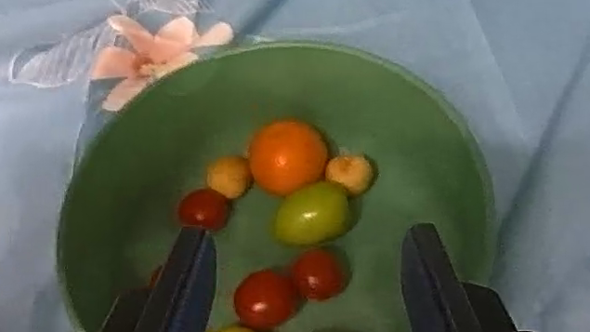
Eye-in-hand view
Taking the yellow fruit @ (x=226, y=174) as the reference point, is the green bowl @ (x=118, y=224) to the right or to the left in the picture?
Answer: left
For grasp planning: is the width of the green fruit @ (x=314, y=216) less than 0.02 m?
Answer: no
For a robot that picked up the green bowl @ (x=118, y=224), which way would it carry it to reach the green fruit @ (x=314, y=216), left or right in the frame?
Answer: right
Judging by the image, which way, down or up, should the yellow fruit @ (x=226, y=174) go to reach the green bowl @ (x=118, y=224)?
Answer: down
